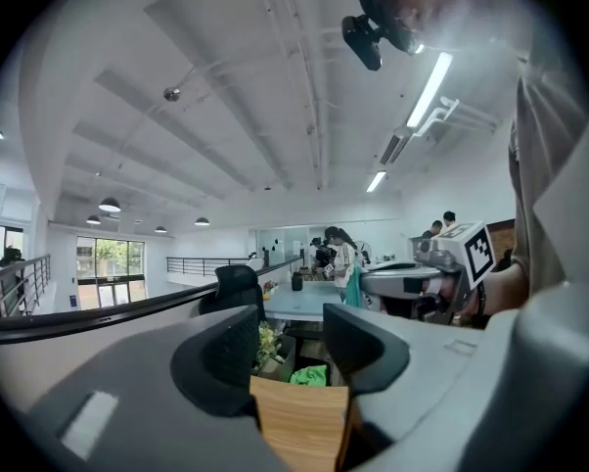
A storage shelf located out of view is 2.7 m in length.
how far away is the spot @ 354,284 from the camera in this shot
0.17 meters

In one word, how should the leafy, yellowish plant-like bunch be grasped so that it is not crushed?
Gently

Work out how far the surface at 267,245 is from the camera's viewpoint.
6.26 meters

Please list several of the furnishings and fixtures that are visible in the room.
Office chair, tables, railings, ceiling lights, windows

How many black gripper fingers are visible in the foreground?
There are two black gripper fingers.

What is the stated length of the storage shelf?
2.7 m

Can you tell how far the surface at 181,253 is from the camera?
6.11 meters

